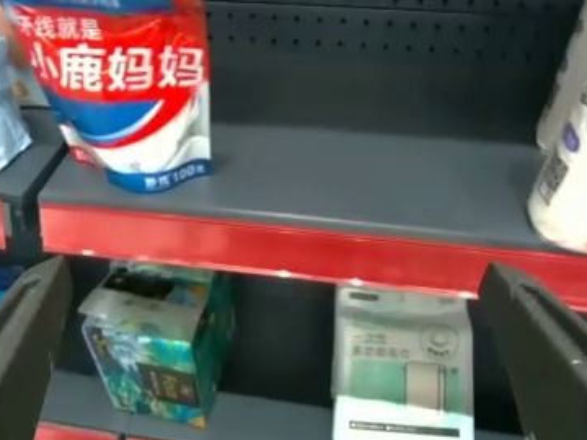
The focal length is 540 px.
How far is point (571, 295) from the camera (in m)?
0.389
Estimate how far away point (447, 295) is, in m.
0.405
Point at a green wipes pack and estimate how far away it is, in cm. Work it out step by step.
Location: (405, 408)
Opposite edges: (333, 379), (471, 385)
Span in pixels = √((471 - 333)² + (385 - 379)²) = 138 px
Actual span ≈ 17.1 cm
Distance from the camera = focal length × actual span / span in pixels = 540 × 17.1 / 138 = 66.9 cm
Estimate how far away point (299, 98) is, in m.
0.535
